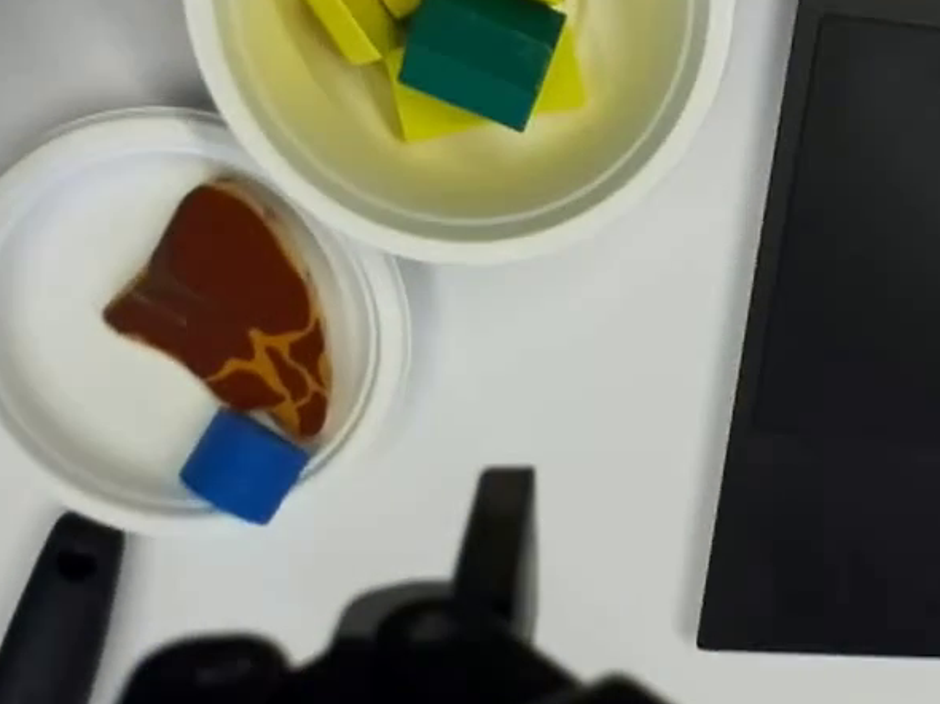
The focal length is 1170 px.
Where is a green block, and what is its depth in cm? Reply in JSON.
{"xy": [483, 45], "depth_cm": 33.6}
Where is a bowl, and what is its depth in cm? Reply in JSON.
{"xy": [631, 42], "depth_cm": 37.8}
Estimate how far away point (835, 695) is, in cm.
50.5
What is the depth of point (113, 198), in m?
0.388
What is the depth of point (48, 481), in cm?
40.6
